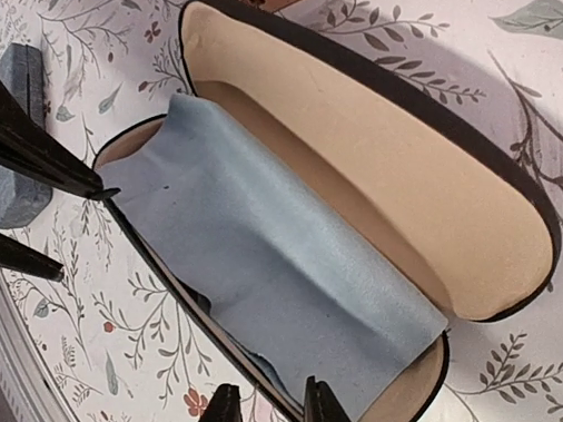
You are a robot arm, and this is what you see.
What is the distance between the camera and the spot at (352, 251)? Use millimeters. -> 123 millimeters, roughly.
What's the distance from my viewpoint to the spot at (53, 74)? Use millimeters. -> Looks like 266 millimeters.
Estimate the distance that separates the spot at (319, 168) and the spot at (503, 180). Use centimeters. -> About 6.5 centimeters, straight-line.
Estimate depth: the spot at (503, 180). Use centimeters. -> 7.6 centimeters, roughly.
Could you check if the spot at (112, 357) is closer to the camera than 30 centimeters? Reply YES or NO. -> YES
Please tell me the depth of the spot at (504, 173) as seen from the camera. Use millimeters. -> Roughly 77 millimeters from the viewpoint.
